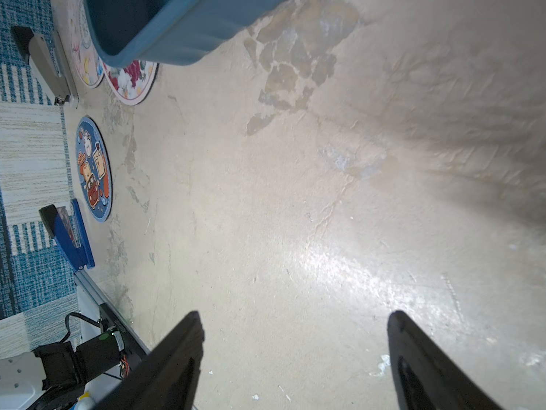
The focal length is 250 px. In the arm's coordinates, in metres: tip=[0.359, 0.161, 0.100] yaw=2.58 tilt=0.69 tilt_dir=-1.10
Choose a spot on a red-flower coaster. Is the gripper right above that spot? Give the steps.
Red-flower coaster: at (131, 81)
Going straight down, the gripper lands at: (372, 256)
Offset right in the picture ~ -0.326 m
Offset up in the picture ~ 0.150 m
Picture right, in the arm's axes = (cos(yaw), sin(yaw)) = (cos(2.58), sin(2.58)) = (-0.846, 0.533)
Picture up, in the arm's axes = (-sin(yaw), cos(yaw)) = (-0.533, -0.846)
Move = offset right * picture right + offset up * picture up = -0.326 * (-0.846, 0.533) + 0.150 * (-0.533, -0.846) = (0.196, -0.301) m
Goal = tip + move = (0.359, 0.161) + (0.196, -0.301) = (0.555, -0.140) m
Distance to move = sqrt(0.196**2 + (-0.301)**2) = 0.359 m
Lined up (within 0.02 m)? 0.359 >= 0.02, so no
